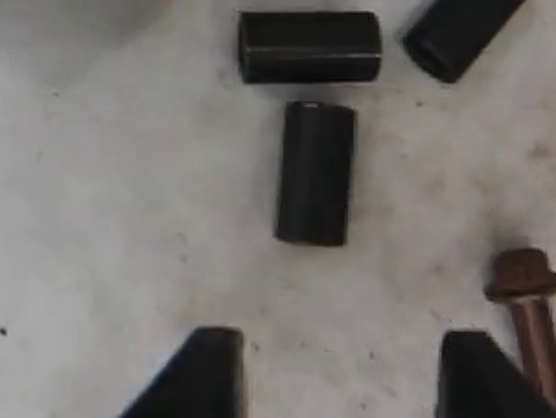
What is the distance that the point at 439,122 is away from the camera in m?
0.239

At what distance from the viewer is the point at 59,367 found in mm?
228

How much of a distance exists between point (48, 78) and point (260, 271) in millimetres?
71

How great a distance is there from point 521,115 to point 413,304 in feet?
0.193

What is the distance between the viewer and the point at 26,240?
226mm

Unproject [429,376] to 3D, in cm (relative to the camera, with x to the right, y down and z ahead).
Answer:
(4.0, 4.4, 24.1)

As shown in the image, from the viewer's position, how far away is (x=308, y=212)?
0.722 ft

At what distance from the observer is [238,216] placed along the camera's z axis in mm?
233

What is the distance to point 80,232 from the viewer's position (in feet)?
0.747

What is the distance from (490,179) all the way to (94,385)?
0.114 m

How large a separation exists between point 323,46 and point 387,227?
0.169ft

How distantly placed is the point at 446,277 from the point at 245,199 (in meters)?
0.057

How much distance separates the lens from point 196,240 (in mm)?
231

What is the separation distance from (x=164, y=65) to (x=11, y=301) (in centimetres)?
6.8

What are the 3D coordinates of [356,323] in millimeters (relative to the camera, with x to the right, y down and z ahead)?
(20, 29, 238)

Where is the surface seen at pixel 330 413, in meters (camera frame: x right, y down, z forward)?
(0.014, 0.052, 0.238)

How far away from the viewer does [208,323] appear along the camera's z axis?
0.233 meters

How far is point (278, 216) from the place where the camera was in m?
0.224
